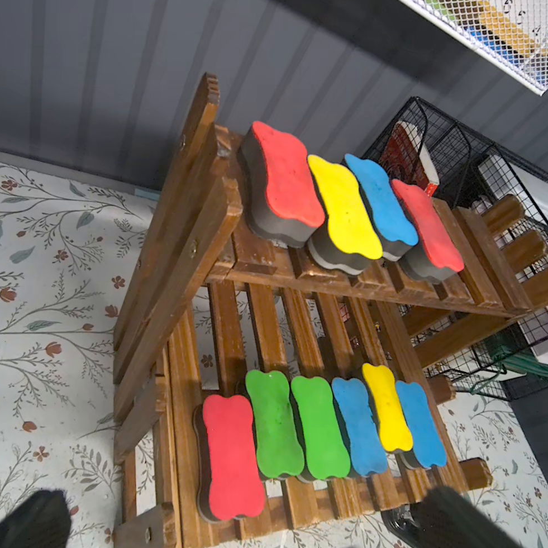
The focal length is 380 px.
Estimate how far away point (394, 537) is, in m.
0.452
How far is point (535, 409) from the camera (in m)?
0.711
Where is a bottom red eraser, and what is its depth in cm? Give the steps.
Position in the image: (237, 488)
Endpoints: (209, 458), (255, 455)
Apparent size = √((255 - 209)² + (458 - 455)²) = 46 px
Actual size ≈ 3.0 cm
Depth = focal length × actual size / apparent size = 380 × 3.0 / 46 = 24.8 cm
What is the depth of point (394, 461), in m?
0.312
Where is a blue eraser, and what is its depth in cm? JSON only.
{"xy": [348, 390], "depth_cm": 30.5}
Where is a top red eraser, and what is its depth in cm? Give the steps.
Position in the image: (442, 251)
Endpoints: (403, 182), (447, 268)
Apparent size = √((447 - 403)² + (268 - 182)²) = 97 px
Actual size ≈ 6.3 cm
Depth = focal length × actual size / apparent size = 380 × 6.3 / 97 = 24.7 cm
